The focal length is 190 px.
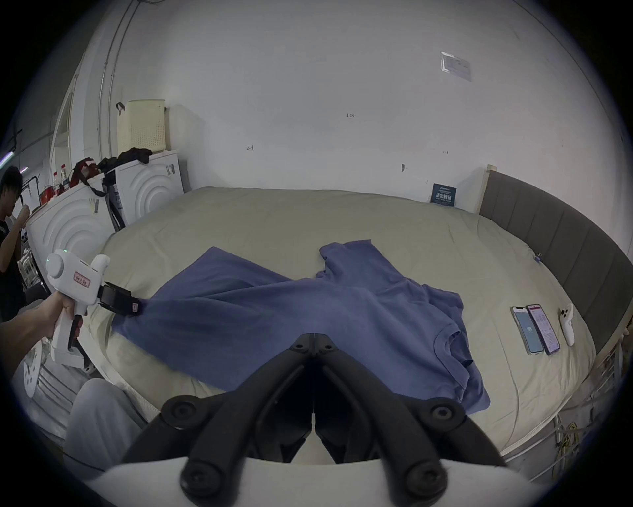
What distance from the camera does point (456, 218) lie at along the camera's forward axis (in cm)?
73.5

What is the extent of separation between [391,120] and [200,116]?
130.2 cm

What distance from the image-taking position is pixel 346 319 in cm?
28.6

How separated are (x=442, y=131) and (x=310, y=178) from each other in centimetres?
88.3

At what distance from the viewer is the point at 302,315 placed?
0.289 meters

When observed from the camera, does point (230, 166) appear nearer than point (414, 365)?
No

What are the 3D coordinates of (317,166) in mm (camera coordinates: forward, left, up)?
(1056, -5, 530)

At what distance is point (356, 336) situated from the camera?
260 mm

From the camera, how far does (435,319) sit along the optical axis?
276 millimetres

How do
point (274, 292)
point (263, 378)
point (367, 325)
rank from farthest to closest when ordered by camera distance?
1. point (274, 292)
2. point (367, 325)
3. point (263, 378)

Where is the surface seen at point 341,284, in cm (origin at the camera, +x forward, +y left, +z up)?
(35.7, -4.7, -5.8)

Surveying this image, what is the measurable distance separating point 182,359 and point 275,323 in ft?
0.508

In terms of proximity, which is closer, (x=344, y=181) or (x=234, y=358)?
(x=234, y=358)

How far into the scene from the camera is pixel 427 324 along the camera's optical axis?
266mm

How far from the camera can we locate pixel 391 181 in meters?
1.020

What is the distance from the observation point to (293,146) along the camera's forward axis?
1011 mm

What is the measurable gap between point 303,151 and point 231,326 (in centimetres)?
105.7

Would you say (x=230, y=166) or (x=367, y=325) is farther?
(x=230, y=166)

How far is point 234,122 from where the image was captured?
963 millimetres

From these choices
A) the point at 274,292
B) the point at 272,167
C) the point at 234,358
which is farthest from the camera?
the point at 272,167

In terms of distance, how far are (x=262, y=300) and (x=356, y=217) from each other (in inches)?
19.24

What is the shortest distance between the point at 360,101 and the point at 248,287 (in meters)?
1.099

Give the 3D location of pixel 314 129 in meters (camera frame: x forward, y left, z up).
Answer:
(0.943, 0.017, 0.724)
